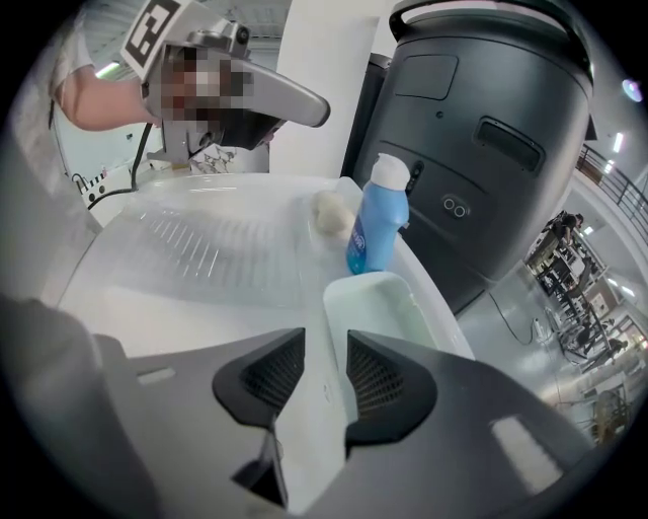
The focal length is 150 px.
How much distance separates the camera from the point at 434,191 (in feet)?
0.901

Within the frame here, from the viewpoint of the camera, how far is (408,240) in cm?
36.6

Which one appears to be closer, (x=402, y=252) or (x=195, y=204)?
(x=402, y=252)

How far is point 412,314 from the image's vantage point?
12.6 cm

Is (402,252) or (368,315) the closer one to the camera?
(368,315)

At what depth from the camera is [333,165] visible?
0.471 metres

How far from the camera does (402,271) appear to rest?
151mm

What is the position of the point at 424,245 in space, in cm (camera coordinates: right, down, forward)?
(23.7, -2.5, 33.1)

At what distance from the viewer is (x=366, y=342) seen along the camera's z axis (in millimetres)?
88

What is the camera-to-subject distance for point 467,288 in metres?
0.274

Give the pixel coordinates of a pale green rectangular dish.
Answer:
[377, 303]

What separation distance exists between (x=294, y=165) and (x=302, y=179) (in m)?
0.211

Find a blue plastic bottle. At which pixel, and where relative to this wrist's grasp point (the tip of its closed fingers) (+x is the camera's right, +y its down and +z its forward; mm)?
(377, 219), offset (48, -83, 13)

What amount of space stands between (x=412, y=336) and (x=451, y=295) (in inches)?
10.96

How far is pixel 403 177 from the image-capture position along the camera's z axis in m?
0.102

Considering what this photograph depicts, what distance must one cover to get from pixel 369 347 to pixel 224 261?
197mm

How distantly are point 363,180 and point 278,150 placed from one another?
0.281 metres

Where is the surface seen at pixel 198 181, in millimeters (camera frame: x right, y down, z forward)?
(-236, -137, 217)

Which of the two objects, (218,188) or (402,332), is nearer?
(402,332)
